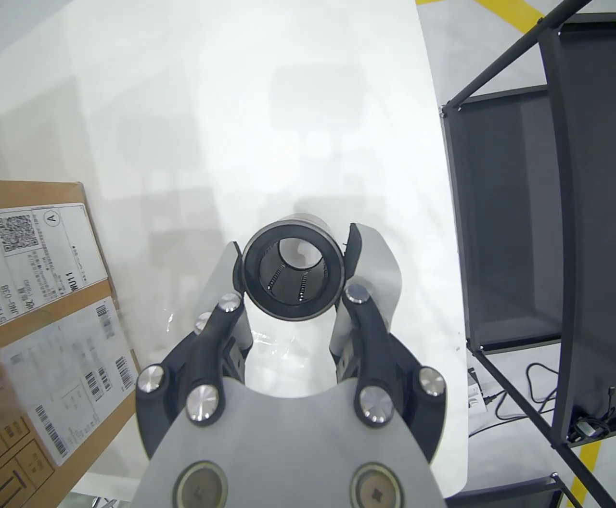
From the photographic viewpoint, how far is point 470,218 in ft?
2.21

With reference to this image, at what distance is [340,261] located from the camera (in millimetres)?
106

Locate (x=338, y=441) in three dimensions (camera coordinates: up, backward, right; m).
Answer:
(-0.046, -0.051, 0.009)

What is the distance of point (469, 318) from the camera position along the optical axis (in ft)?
2.36

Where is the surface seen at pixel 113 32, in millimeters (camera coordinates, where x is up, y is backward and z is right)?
(180, -175, -158)

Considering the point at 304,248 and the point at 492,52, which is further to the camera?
the point at 492,52

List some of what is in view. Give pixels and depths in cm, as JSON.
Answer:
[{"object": "bearing sleeve", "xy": [288, 293], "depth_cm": 12.7}]

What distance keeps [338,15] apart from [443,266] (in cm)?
20.5

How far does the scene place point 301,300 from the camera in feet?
0.40

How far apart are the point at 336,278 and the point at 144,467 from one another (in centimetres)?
38.9

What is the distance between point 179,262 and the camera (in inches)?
8.19

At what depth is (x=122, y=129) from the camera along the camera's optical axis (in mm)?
190

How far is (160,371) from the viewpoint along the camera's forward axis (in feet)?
0.23

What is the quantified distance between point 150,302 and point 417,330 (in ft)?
0.82

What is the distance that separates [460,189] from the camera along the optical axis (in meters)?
0.67

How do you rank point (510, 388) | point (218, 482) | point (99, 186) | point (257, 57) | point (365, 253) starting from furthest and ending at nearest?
point (510, 388) > point (99, 186) > point (257, 57) > point (365, 253) > point (218, 482)

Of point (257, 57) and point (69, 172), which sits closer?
point (257, 57)

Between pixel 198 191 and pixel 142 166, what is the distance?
0.06 metres
